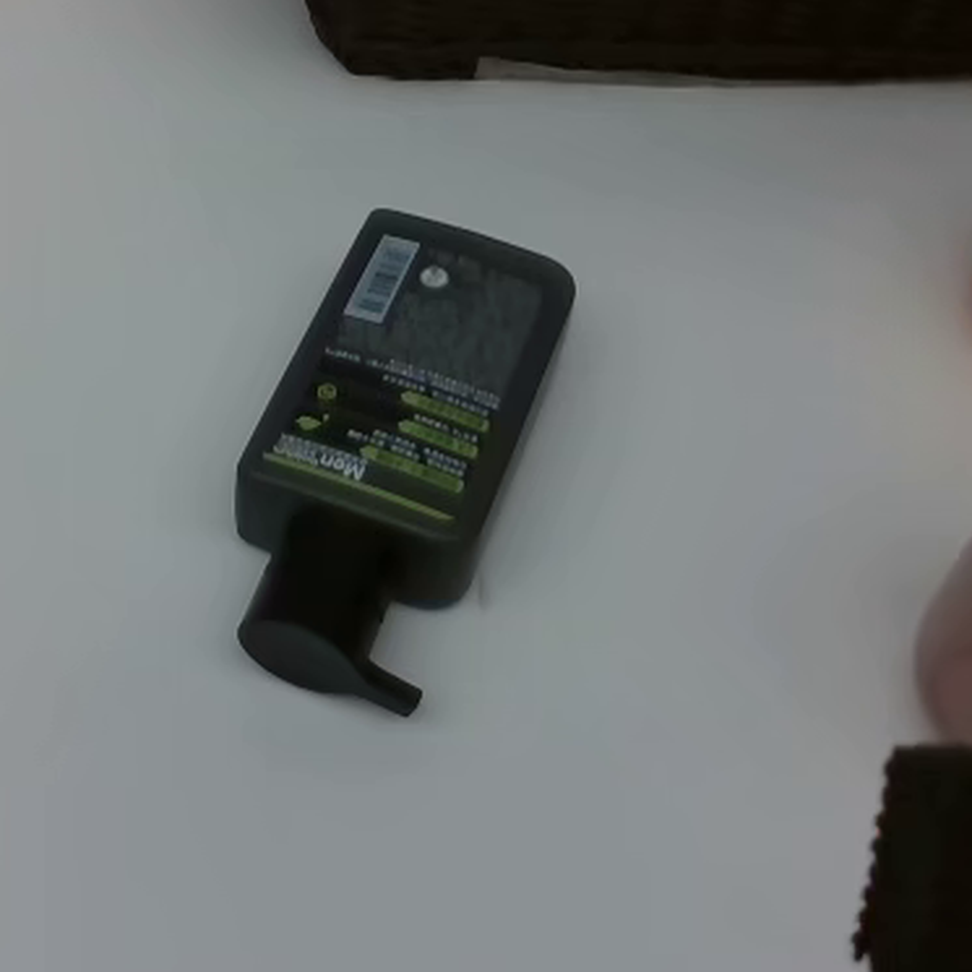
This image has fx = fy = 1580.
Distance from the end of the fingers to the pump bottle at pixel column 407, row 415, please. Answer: 11.6 inches.
